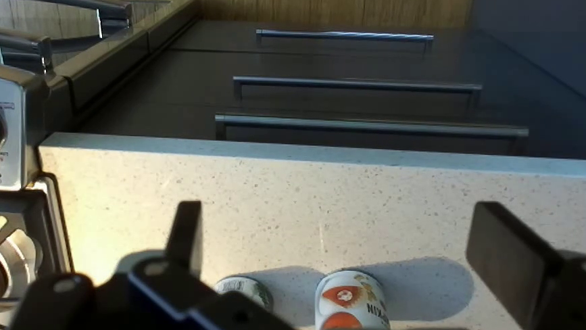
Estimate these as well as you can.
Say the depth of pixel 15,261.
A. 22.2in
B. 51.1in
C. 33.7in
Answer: A
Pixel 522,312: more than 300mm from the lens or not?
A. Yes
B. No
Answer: B
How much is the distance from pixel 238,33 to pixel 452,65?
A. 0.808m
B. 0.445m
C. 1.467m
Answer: B
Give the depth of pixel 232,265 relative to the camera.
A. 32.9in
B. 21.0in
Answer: B
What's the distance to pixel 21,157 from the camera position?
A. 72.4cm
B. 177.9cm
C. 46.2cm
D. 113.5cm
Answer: C
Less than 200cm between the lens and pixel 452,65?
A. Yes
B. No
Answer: A
